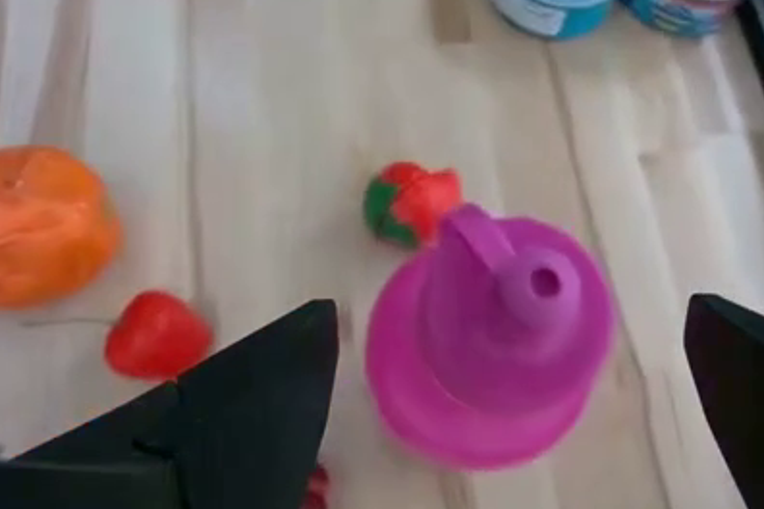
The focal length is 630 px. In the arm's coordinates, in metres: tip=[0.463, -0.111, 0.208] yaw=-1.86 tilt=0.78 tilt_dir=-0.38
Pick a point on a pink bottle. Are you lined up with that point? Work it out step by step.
Pink bottle: pixel (491, 336)
Spot straight below the gripper: (503, 367)
Error right in the picture ≈ -0.003 m
Error up in the picture ≈ 0.006 m
Picture right, in the arm's axes = (cos(yaw), sin(yaw)) = (cos(-1.86), sin(-1.86)) = (-0.285, -0.958)
Picture up, in the arm's axes = (-sin(yaw), cos(yaw)) = (0.958, -0.285)
Move = error right × picture right + error up × picture up = -0.003 × (-0.285, -0.958) + 0.006 × (0.958, -0.285) = (0.007, 0.001) m
Goal = tip + move = (0.463, -0.111) + (0.007, 0.001) = (0.470, -0.110) m
Distance to move = √(0.007² + 0.001²) = 0.007 m
Lined up (within 0.02 m)? 0.007 < 0.02, so yes
